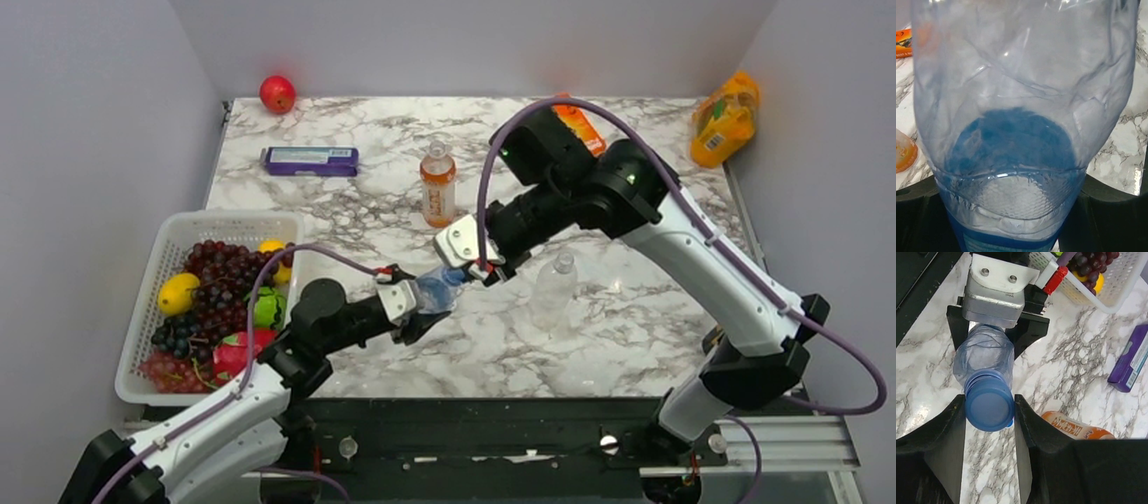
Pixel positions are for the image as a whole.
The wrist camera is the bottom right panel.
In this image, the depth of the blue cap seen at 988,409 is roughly 14.0 cm.
